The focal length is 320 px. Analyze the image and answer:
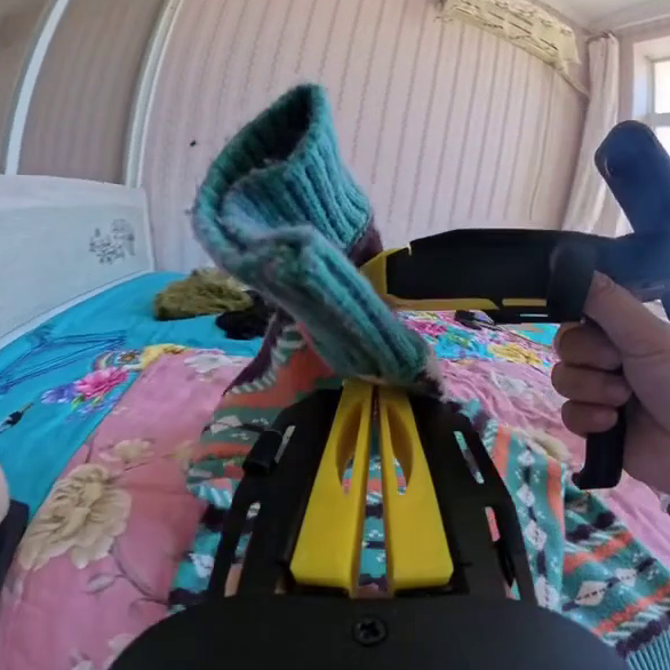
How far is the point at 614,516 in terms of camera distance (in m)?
0.329

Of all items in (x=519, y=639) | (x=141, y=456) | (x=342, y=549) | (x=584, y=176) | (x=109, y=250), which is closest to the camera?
(x=519, y=639)

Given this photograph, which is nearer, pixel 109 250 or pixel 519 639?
pixel 519 639

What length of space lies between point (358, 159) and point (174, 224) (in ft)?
3.450

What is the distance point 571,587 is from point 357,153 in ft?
6.208

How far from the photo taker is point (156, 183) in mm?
1551

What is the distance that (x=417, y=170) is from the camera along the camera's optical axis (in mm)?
1682

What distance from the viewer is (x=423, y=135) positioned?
5.193 feet

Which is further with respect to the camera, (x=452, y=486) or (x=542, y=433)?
(x=542, y=433)

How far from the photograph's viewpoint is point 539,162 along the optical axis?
1.660 m

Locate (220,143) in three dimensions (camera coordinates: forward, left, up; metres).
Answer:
(1.513, 0.626, 1.010)

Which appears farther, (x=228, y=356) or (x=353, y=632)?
(x=228, y=356)

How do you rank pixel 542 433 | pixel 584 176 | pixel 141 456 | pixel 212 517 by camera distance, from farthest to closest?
pixel 584 176, pixel 542 433, pixel 141 456, pixel 212 517

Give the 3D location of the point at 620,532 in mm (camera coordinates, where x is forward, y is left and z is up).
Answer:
(299, -430, -292)

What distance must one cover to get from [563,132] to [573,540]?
2.337 metres

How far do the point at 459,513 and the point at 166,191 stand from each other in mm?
1973

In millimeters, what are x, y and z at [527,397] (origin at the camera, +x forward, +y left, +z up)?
(717, -493, -152)

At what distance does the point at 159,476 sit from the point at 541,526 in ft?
1.763

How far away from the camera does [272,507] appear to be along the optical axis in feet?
0.232

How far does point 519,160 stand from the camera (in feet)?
5.445

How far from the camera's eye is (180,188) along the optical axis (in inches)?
62.09

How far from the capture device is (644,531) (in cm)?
29.1

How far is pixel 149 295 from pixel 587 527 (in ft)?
5.164
